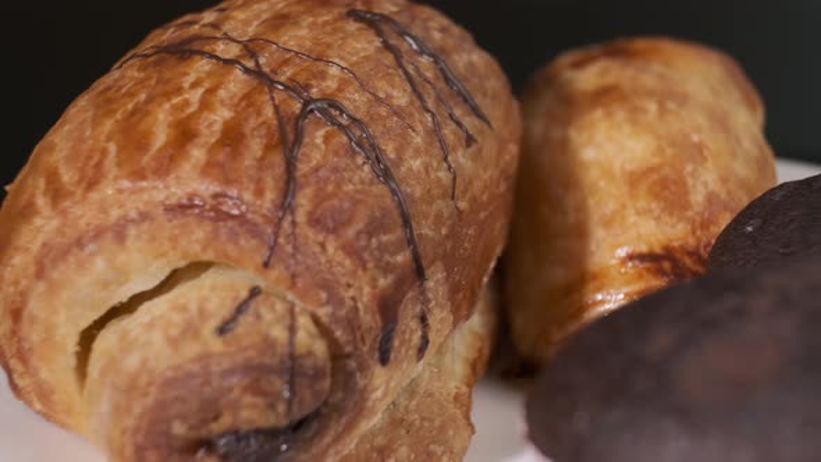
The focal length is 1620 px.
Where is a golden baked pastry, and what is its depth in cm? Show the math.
Location: (625, 180)
Opposite edges: (514, 341), (714, 52)
Size in pixels = √((714 − 514)² + (341 − 52)²) = 351 px
Physical size ≈ 7.0 cm
Distance = focal length × physical size ÷ size in pixels = 1620 × 7.0 ÷ 351 = 32.3 cm
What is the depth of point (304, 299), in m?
0.255
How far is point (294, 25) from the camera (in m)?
0.289
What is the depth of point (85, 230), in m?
0.259
